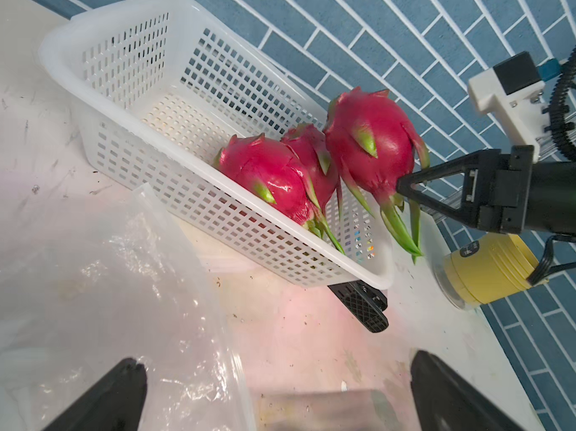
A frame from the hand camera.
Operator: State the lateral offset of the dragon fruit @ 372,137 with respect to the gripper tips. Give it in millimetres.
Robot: right 88
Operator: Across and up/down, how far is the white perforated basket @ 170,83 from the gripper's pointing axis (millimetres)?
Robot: left 150 / up 46
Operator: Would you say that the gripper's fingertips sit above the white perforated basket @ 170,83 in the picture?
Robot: no
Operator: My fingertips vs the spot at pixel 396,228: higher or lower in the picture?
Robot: lower
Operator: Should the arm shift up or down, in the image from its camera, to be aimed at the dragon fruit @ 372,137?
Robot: up
